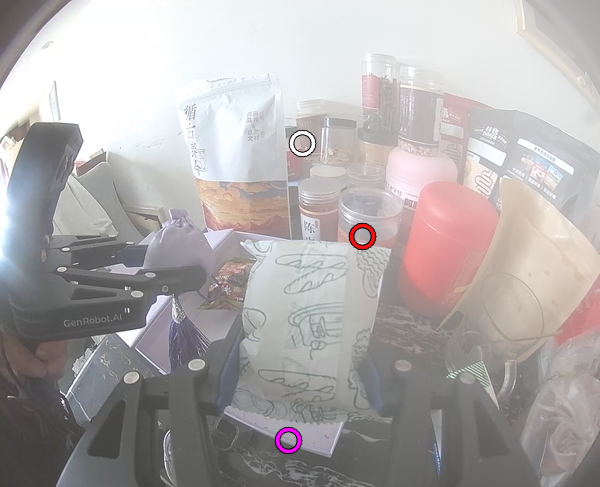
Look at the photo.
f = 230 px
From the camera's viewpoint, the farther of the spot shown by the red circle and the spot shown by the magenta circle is the spot shown by the red circle.
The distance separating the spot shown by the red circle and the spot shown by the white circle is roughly 0.229m.
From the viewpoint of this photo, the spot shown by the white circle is 0.388m away.
